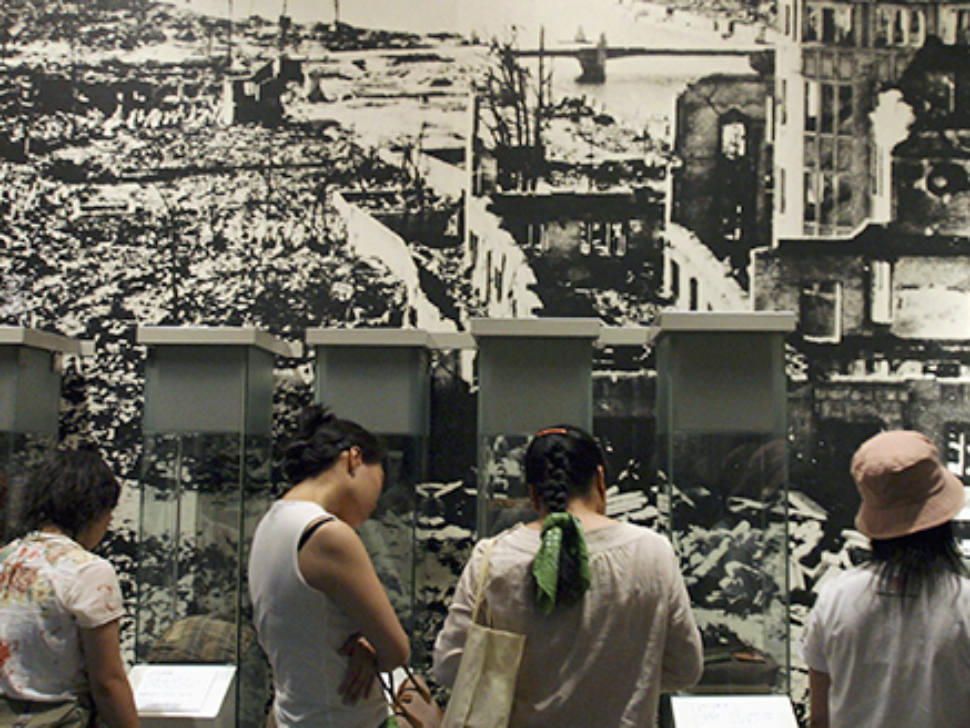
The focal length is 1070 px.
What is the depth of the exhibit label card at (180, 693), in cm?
402.7
